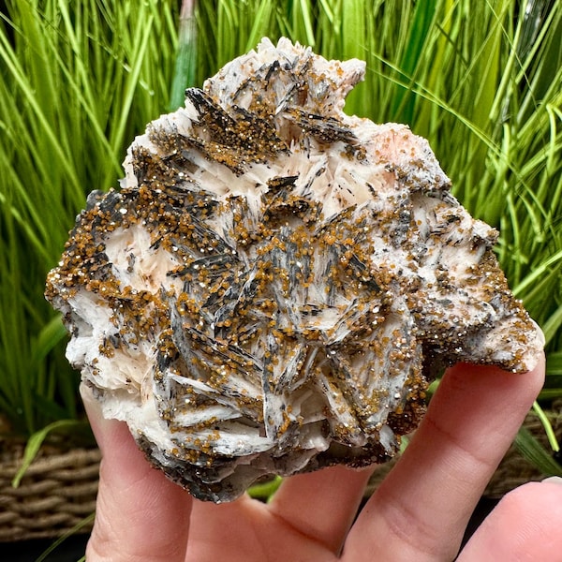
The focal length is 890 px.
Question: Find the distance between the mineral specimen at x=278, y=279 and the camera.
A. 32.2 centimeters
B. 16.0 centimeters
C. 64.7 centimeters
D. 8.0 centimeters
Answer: B.

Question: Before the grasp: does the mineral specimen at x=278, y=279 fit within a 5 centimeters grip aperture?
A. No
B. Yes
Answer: A.

